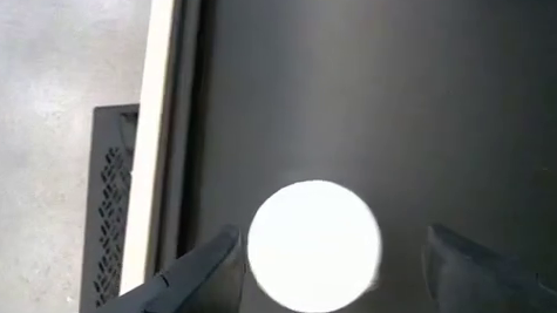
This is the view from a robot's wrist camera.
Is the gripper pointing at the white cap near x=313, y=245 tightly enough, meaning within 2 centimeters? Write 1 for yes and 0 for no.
1
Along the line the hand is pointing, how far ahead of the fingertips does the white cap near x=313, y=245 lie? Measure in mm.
around 14 millimeters
